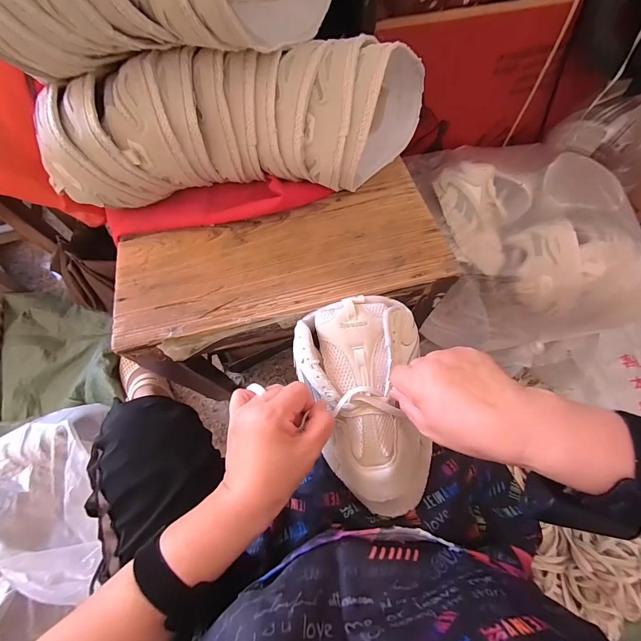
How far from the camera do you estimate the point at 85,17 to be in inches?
9.97

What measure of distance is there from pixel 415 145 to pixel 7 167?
2.229 ft

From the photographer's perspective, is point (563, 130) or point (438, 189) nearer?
point (438, 189)

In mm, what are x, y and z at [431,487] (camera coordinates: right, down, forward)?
(117, 176, 342)

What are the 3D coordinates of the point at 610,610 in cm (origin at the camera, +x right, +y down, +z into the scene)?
(46.0, 46.0, 51.5)

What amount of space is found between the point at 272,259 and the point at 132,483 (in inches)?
11.31

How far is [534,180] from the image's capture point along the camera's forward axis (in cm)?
52.4

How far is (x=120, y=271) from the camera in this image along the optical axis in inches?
16.07

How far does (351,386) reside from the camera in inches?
13.33

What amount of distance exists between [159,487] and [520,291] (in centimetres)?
56.6

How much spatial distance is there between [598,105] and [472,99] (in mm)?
268

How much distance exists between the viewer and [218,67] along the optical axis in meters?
0.32

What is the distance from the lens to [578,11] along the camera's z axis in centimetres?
55.7

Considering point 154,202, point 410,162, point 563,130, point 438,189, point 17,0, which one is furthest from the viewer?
point 563,130

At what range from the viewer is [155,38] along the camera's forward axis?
28.0 cm

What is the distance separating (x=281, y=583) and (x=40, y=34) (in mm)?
466

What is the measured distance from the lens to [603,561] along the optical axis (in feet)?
1.70

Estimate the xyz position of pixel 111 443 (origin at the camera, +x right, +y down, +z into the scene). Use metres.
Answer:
(-0.219, 0.129, 0.341)

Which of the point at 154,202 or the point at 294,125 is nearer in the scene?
the point at 294,125

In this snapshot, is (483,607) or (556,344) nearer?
(483,607)

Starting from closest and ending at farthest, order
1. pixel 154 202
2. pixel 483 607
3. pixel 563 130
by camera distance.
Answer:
pixel 483 607 → pixel 154 202 → pixel 563 130

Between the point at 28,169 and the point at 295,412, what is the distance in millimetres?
489

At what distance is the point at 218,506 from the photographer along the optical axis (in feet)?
0.86
